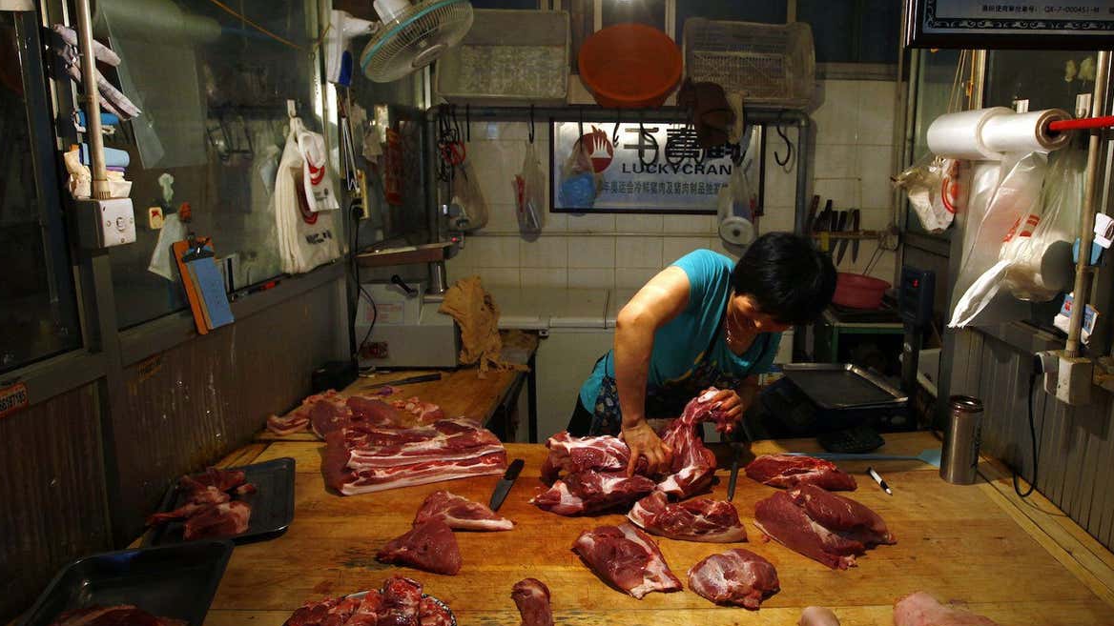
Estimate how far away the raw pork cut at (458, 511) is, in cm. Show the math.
Opposite edges: (419, 508), (514, 525)
Physical size ≈ 32.3 cm
Size in the image = sqrt((514 - 419)^2 + (525 - 508)^2) = 97 px
Focal length ≈ 700 px
Depth = focal length * physical size / size in the image = 700 * 32.3 / 97 = 233.1 cm
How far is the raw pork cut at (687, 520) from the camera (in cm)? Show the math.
Opposite edges: (627, 515), (744, 526)
Physical size ≈ 38.7 cm
Size in the image = sqrt((744 - 627)^2 + (526 - 515)^2) = 118 px
Depth = focal length * physical size / size in the image = 700 * 38.7 / 118 = 229.6 cm
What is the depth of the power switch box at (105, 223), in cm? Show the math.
Opposite edges: (76, 223), (136, 223)
Physical size ≈ 17.2 cm
Size in the image = 136 - 76 = 60 px
Depth = focal length * physical size / size in the image = 700 * 17.2 / 60 = 200.7 cm
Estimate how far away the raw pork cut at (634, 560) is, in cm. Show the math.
Opposite edges: (597, 526), (670, 592)
Physical size ≈ 29.4 cm
Size in the image = sqrt((670 - 597)^2 + (592 - 526)^2) = 98 px
Depth = focal length * physical size / size in the image = 700 * 29.4 / 98 = 210.0 cm
